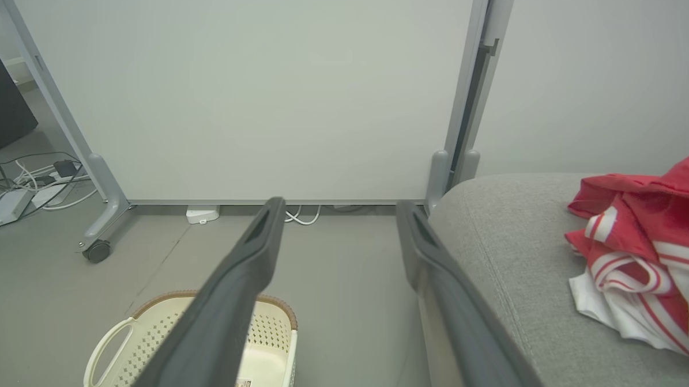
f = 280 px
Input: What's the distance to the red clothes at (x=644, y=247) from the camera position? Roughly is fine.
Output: around 21 centimeters
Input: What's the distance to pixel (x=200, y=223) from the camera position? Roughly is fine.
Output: around 87 centimeters
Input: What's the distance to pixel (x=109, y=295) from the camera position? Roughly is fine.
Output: around 67 centimeters
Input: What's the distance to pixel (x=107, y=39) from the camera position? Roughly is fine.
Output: around 58 centimeters
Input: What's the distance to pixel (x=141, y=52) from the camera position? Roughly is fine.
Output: around 60 centimeters
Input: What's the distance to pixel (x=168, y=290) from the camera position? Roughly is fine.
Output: around 68 centimeters
